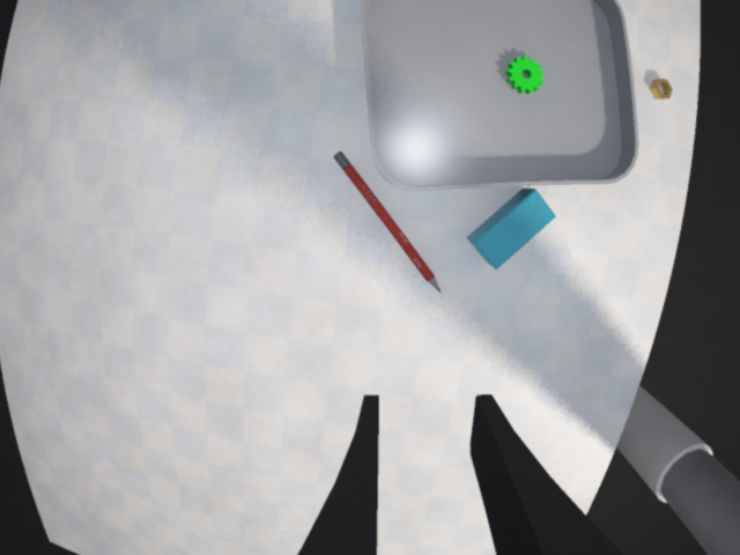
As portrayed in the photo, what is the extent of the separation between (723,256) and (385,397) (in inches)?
51.76

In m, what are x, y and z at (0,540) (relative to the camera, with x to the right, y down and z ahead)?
(-1.979, 1.382, 1.477)

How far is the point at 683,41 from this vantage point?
0.32 meters

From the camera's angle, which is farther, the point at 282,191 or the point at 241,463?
the point at 241,463

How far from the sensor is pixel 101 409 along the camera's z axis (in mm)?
419

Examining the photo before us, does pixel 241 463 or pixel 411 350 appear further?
pixel 241 463

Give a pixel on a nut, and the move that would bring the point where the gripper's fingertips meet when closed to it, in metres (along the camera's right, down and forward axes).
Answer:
[665,88], offset (0.267, -0.213, 0.237)

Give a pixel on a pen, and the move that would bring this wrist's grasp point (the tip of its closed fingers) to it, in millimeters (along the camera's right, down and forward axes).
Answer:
(386, 219), offset (1, -80, 267)

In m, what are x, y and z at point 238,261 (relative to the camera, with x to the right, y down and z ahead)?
(-0.116, -0.014, 0.380)

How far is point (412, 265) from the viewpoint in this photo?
14.85 inches

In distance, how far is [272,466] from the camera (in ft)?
1.40

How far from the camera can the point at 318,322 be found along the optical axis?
39.0cm

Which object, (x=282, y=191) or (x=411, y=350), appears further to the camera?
(x=411, y=350)

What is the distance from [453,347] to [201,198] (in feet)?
0.86

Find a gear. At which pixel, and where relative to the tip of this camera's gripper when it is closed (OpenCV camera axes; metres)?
(531, 73), offset (0.121, -0.203, 0.233)

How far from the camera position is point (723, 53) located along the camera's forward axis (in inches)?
37.52

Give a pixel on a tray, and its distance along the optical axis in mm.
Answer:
(472,102), 343 mm

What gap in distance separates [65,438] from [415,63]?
56.4cm

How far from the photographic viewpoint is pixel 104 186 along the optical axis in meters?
0.37

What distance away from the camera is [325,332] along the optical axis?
1.285ft

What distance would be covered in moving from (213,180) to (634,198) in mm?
383

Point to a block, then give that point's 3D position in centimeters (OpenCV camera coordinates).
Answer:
(511, 227), at (11.1, -4.0, 33.5)
